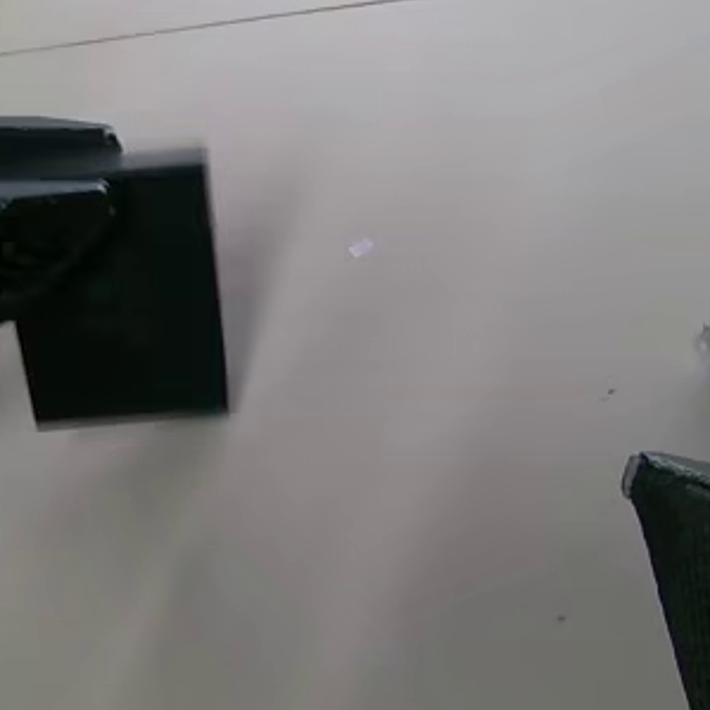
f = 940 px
Is the box at (122, 283)'s width under 5 cm?
Answer: Yes.
how far away is the box at (122, 283) from the camera in this shot
Answer: The depth is 18.7 cm.
